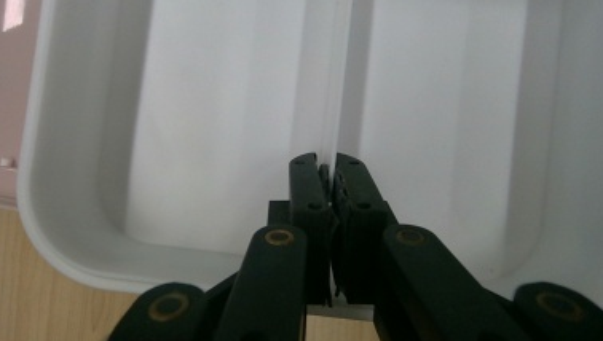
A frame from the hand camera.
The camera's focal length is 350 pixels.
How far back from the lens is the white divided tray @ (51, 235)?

about 4.5 inches

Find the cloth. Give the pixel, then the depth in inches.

not in frame

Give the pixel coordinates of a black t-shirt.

no black t-shirt in this image

